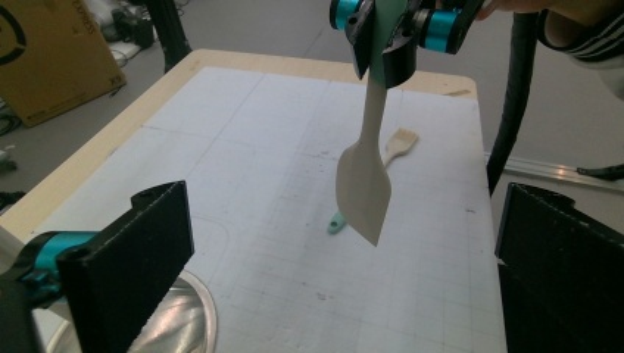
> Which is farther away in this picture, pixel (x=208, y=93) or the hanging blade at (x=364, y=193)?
Pixel (x=208, y=93)
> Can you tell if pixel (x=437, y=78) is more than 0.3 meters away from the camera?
Yes
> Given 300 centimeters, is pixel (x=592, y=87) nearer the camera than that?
Yes
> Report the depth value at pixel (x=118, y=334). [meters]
0.063 meters
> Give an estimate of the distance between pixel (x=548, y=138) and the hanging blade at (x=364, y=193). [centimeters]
150.2 centimeters
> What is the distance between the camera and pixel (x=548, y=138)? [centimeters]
132.4 centimeters
